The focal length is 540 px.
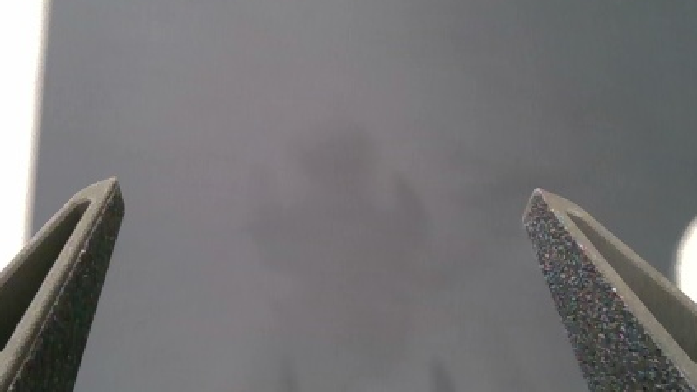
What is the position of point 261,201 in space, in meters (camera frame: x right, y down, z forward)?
(-0.072, 0.005, 0.431)

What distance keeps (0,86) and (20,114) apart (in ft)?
0.15

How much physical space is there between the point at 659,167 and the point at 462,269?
6.22 inches

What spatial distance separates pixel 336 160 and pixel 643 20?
26.6 cm

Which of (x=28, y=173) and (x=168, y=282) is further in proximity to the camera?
(x=28, y=173)

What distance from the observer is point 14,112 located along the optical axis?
48.1 cm

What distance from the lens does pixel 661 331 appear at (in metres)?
0.09

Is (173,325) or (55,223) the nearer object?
(55,223)

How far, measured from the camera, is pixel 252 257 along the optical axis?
415 mm

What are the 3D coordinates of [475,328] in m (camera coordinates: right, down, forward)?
(0.087, 0.093, 0.384)

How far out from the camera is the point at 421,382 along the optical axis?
375mm

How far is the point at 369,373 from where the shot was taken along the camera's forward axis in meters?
0.38

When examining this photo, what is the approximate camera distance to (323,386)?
378mm

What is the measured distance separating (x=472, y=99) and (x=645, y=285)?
0.36 meters

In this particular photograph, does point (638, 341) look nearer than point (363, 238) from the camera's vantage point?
Yes

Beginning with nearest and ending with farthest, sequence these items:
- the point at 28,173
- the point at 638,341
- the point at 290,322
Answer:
the point at 638,341
the point at 290,322
the point at 28,173

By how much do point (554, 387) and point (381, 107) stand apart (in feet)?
0.80

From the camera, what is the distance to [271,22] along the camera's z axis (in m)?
0.49

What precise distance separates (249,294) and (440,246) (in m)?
0.15

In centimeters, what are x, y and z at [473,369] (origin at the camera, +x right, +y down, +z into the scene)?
(8.4, 12.0, 37.5)

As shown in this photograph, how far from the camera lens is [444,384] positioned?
0.37m

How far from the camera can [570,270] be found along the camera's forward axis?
0.366 ft

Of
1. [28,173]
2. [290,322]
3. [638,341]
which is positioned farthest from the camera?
[28,173]
